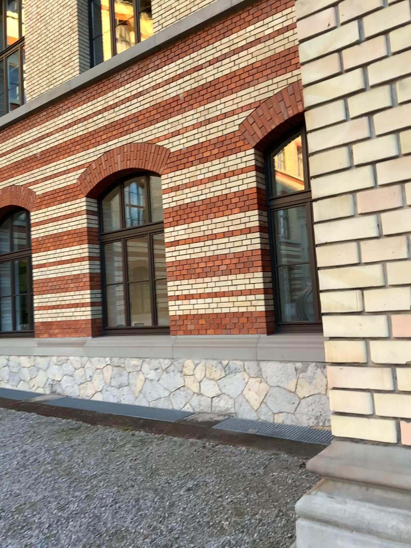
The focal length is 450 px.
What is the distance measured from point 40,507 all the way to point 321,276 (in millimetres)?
3175

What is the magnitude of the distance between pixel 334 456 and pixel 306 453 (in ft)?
10.3

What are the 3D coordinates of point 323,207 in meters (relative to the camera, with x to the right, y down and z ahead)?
(0.35, -0.18, 1.35)

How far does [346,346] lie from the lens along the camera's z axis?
1281 millimetres

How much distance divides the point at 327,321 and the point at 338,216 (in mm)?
306

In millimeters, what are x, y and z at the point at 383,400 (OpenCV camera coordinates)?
(484, 358, 1229)

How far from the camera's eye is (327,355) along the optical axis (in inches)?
51.9

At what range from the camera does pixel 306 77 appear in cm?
140

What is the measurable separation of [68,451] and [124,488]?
47.4 inches

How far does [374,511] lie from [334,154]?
972 millimetres

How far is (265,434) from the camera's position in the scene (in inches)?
175

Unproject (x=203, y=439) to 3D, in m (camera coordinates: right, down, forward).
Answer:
(-0.01, 1.78, 4.73)

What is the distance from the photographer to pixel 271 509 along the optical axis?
3.19 meters

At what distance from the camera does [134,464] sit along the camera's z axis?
419 cm

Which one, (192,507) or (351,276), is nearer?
(351,276)

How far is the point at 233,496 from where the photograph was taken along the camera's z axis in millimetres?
3428

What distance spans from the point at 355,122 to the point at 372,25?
0.26 m

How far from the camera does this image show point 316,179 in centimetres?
137

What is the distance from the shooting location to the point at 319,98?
136 centimetres
